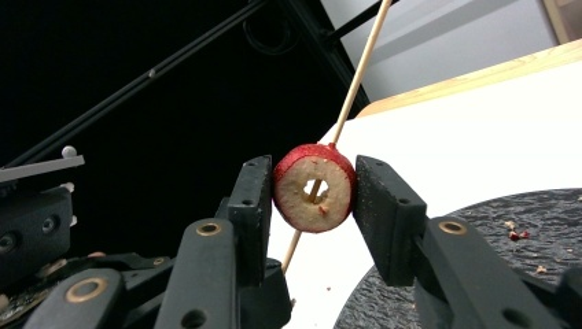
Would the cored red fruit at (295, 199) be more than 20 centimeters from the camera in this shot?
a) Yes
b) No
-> b)
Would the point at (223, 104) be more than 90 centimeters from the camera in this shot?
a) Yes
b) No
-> a)
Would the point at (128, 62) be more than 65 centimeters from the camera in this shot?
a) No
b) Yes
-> b)
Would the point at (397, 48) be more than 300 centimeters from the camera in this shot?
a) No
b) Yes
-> a)
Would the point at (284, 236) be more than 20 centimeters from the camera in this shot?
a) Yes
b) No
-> a)
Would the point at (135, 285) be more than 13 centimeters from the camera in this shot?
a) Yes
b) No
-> b)
